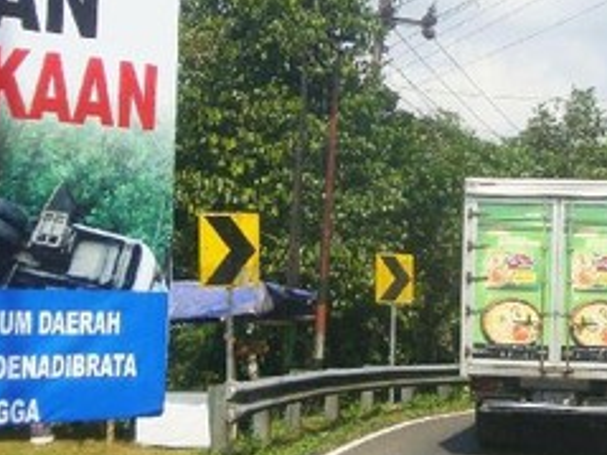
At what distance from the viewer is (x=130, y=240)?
5.32 meters

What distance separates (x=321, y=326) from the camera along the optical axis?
28.6 m

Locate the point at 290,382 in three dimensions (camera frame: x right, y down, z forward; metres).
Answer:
(-0.16, 2.16, 19.31)

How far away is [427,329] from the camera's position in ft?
151

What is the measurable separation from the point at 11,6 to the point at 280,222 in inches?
1249

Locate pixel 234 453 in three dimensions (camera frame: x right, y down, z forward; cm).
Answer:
(-82, 275, 1692)

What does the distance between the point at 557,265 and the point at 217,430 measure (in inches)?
187

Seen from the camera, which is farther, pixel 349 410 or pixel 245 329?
pixel 245 329

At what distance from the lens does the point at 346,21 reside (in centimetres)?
3830

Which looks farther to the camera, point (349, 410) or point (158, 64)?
point (349, 410)

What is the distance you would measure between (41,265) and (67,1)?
97cm

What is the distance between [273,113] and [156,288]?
103 feet

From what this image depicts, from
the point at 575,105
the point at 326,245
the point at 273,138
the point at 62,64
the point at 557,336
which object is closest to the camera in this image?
the point at 62,64

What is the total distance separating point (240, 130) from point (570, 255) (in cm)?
2000

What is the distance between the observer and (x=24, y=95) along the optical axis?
16.5 feet

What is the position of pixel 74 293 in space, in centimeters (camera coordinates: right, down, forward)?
(-84, 24, 520)

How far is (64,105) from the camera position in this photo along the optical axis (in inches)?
201

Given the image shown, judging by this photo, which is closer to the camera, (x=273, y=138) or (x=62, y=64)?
(x=62, y=64)

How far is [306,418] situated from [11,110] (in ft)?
60.6

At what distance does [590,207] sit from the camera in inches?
683

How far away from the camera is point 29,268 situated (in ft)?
16.7

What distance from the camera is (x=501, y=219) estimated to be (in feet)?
58.3

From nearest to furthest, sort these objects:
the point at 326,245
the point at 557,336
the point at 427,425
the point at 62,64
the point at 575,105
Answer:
1. the point at 62,64
2. the point at 557,336
3. the point at 427,425
4. the point at 326,245
5. the point at 575,105
